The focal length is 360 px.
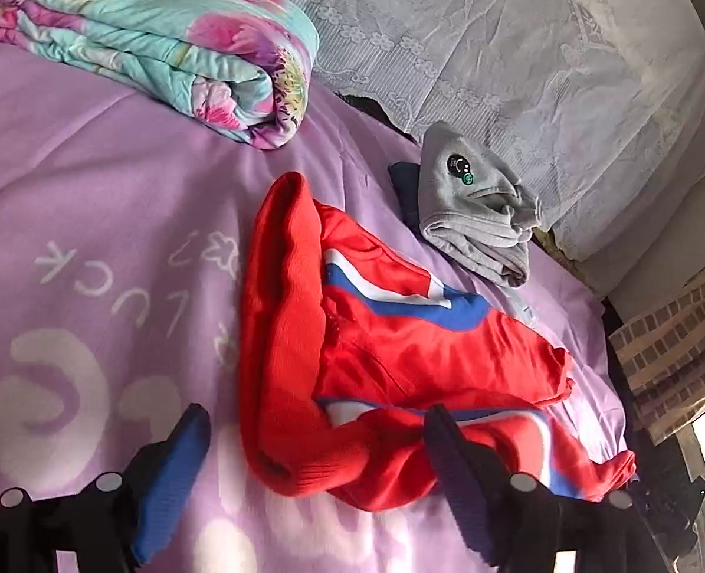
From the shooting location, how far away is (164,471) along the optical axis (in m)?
0.070

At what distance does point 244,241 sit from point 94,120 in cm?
16.2

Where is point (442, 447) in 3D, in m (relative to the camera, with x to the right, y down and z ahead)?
(0.027, 0.045, 0.095)

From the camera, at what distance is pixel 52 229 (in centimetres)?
13.5

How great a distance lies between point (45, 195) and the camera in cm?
14.1

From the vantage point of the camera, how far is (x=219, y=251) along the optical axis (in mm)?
206

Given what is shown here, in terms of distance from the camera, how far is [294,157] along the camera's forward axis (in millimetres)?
355

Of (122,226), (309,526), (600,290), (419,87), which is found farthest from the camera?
(600,290)

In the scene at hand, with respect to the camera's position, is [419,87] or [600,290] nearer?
[419,87]

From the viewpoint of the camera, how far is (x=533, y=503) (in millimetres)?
62

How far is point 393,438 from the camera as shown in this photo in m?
0.129

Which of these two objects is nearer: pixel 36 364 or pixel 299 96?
pixel 36 364

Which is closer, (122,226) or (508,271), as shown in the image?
(122,226)

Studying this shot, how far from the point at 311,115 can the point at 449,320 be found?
1.164ft

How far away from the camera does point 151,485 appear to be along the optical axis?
0.064m

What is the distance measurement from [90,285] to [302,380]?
11.1 cm

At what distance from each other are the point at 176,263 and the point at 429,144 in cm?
45.8

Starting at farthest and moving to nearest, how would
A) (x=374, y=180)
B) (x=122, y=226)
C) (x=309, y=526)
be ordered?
(x=374, y=180), (x=122, y=226), (x=309, y=526)

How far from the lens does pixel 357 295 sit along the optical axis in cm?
24.9

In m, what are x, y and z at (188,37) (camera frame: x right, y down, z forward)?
(-0.144, -0.239, 0.256)

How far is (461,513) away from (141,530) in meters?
0.076

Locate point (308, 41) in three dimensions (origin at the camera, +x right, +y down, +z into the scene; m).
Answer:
(-0.057, -0.384, 0.468)

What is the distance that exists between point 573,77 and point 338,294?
2.806 ft
